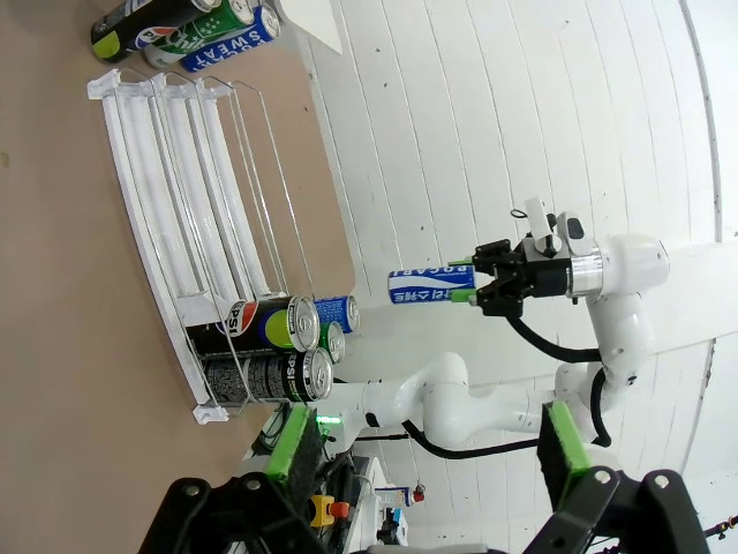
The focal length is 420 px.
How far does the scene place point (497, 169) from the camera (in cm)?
173.8

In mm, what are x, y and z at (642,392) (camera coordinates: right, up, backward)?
(1500, -616, -1868)

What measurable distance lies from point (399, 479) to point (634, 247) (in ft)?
7.179

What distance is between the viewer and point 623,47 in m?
1.436

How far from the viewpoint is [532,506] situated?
2.180 m

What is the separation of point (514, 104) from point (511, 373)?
127.1 centimetres

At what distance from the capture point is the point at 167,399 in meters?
0.384

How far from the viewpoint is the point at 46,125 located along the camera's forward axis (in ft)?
0.871

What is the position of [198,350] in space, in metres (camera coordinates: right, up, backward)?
(-0.178, -0.075, -0.415)

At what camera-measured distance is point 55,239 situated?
27.7 centimetres

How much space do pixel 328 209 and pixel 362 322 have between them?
1.215m

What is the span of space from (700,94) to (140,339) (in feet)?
7.469

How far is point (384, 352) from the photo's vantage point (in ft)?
6.897

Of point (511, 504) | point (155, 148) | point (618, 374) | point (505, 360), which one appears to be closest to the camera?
point (155, 148)

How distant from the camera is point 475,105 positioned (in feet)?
5.494

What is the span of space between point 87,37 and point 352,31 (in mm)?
1642

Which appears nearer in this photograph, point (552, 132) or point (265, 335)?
point (265, 335)

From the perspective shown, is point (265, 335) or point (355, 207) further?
point (355, 207)

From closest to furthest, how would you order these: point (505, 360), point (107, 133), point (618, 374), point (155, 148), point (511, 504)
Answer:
point (107, 133) → point (155, 148) → point (618, 374) → point (505, 360) → point (511, 504)

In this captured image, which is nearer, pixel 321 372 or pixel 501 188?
pixel 321 372

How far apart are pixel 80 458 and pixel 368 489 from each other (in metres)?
0.991

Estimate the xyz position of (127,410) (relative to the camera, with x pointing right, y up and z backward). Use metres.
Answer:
(-0.220, -0.120, -0.328)

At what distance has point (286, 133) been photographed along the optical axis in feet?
2.540
